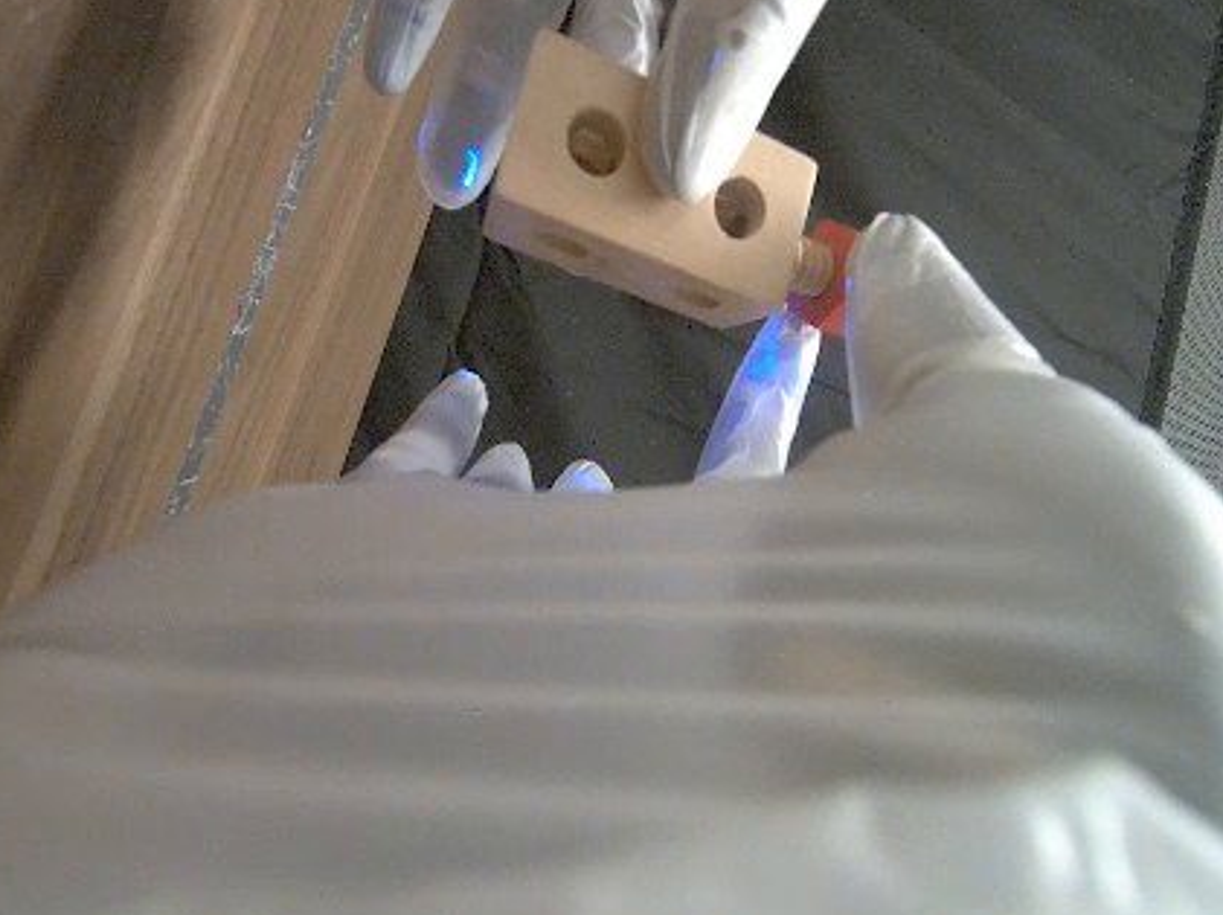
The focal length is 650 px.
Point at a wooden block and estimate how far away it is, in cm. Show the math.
Position in the image: (649, 187)
Edges: (513, 133), (796, 247)
Size in pixels = √((796 - 513)² + (247 - 133)²) = 305 px
Physical size ≈ 5.6 cm
Depth = focal length × physical size / size in pixels = 650 × 5.6 / 305 = 11.9 cm
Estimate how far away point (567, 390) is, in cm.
58.6
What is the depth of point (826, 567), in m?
0.063
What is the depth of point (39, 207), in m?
0.164
